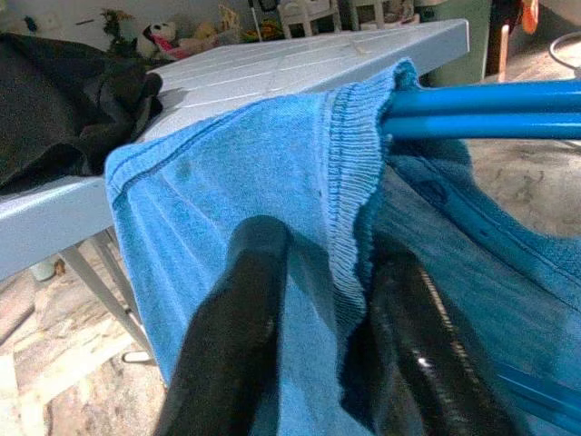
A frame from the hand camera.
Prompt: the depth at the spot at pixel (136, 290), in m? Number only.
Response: 0.151

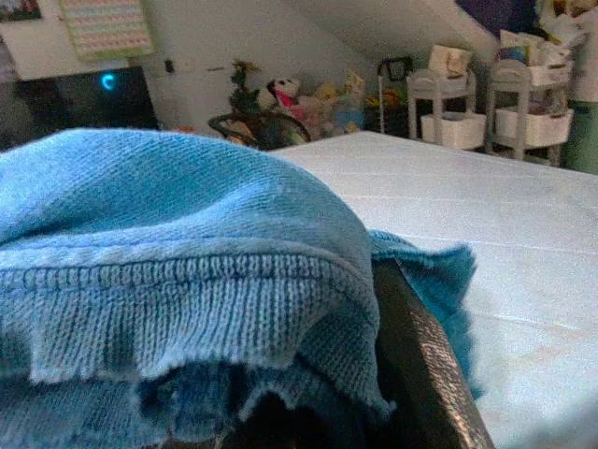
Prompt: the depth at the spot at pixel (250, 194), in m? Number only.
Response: 0.070

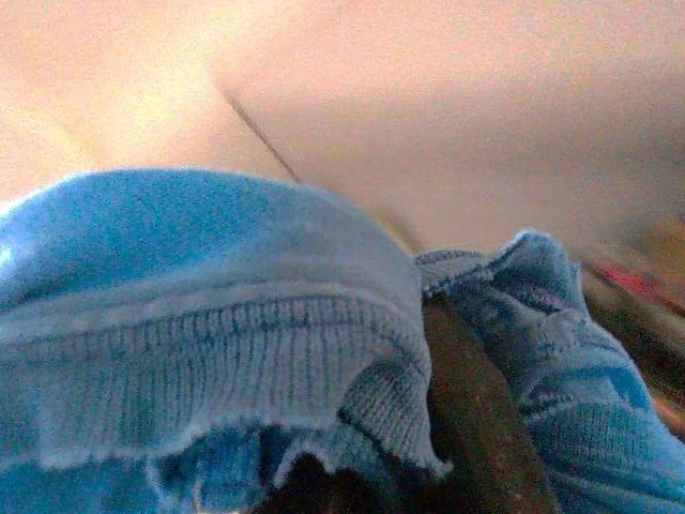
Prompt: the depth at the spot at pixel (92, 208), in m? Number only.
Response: 0.060

